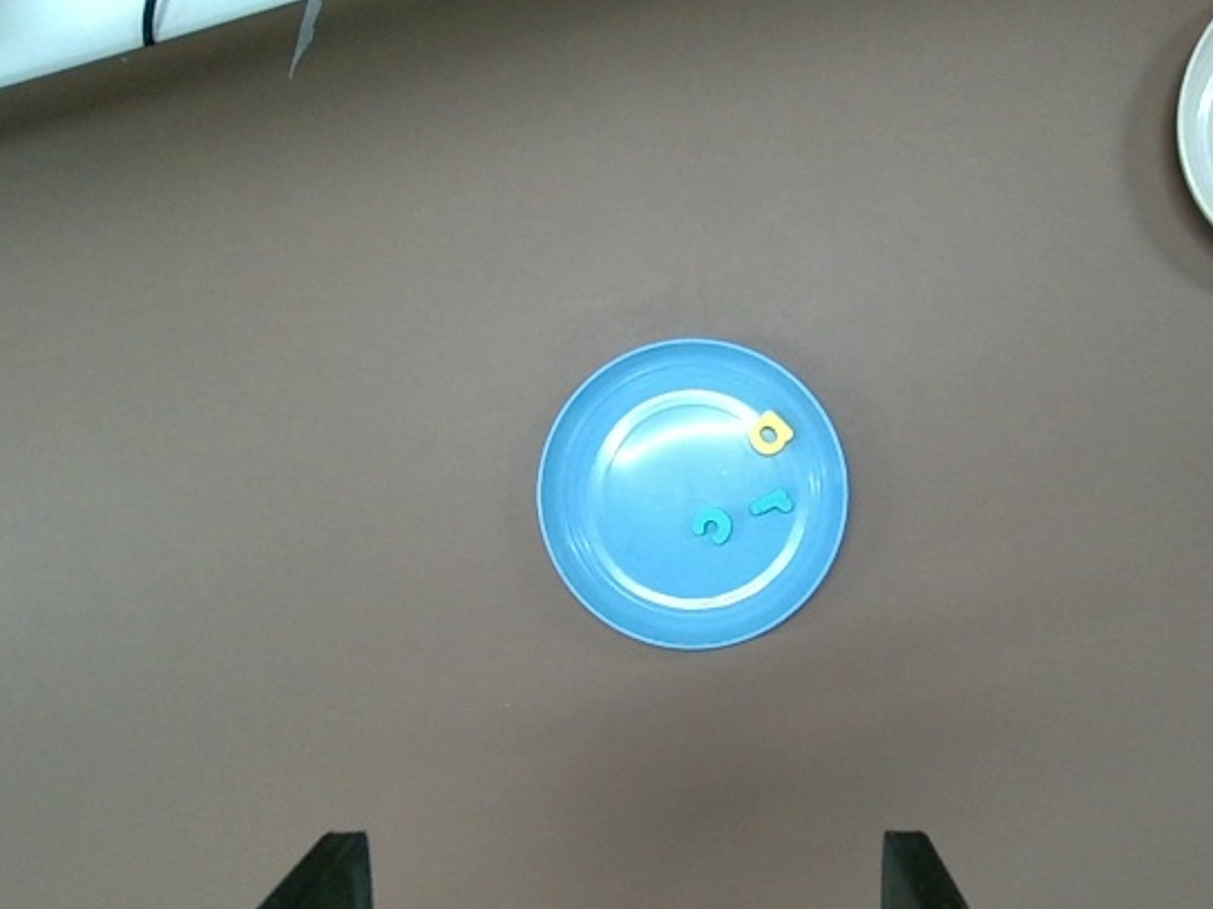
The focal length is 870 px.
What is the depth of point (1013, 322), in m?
0.56
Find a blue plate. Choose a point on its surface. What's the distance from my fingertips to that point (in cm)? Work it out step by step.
Where the fingertips would meet: pixel (629, 850), depth ≈ 16.4 cm
Blue plate: pixel (693, 490), depth ≈ 56.6 cm
Forward = object depth − fingertip depth = 56.6 − 16.4 = 40.2 cm
Right of the fingertips ≈ 1.7 cm
Down from the fingertips ≈ -8.4 cm
Straight-line distance = √(forward² + right² + down²) = √(40.2² + 1.7² + (-8.4)²) = 41.1 cm
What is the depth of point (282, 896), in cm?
12.5
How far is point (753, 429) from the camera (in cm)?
55.9
